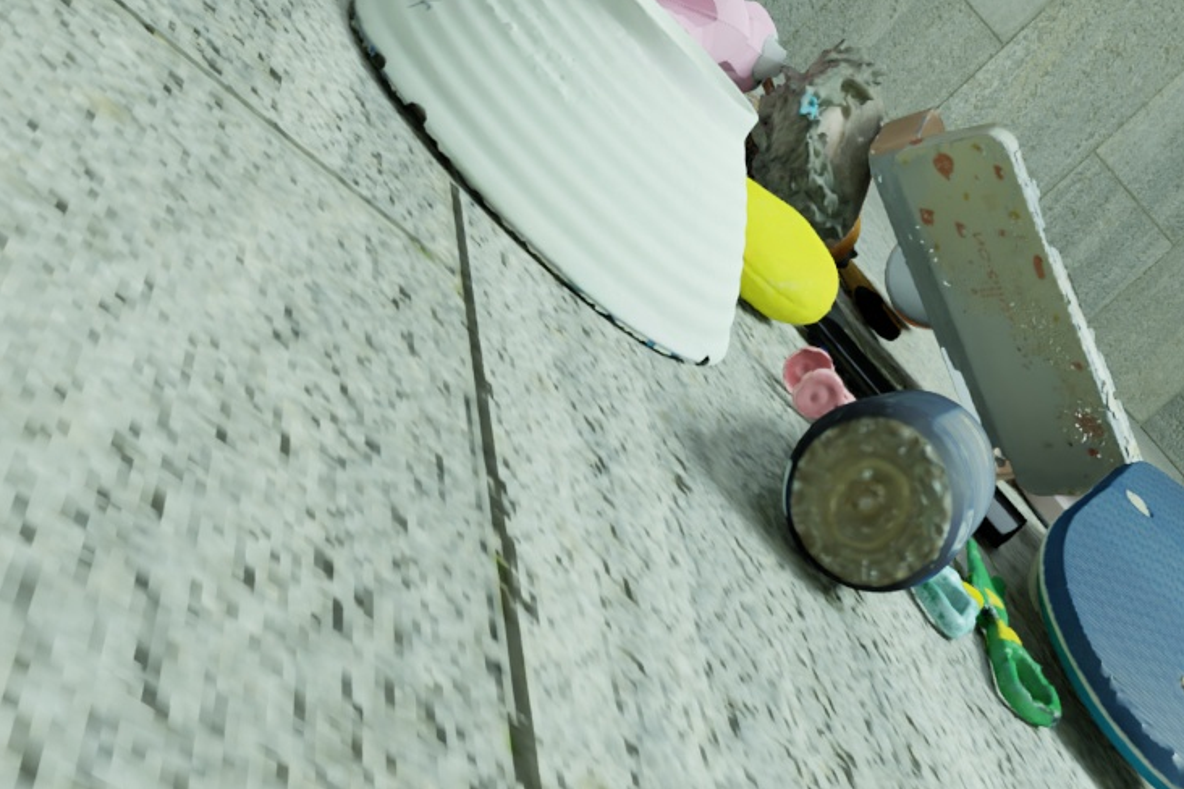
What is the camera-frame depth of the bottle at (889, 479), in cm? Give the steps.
Edge pixels: (783, 489), (995, 489)
Real size parallel to the image plane ≈ 7.0 cm
Apparent size = 995 − 783 = 212 px
Focal length ≈ 1480 px
Depth = focal length × real size ÷ apparent size = 1480 × 7.0 ÷ 212 = 48.9 cm
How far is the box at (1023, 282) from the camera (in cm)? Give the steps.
Edge pixels: (925, 111), (1077, 498)
Real size parallel to the image plane ≈ 23.0 cm
Apparent size = √((1077 − 925)² + (498 − 111)²) = 416 px
Depth = focal length × real size ÷ apparent size = 1480 × 23.0 ÷ 416 = 81.8 cm
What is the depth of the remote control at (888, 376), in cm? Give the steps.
Edge pixels: (825, 316), (1014, 535)
Real size parallel to the image plane ≈ 13.8 cm
Apparent size = √((1014 − 825)² + (535 − 316)²) = 289 px
Depth = focal length × real size ÷ apparent size = 1480 × 13.8 ÷ 289 = 70.7 cm
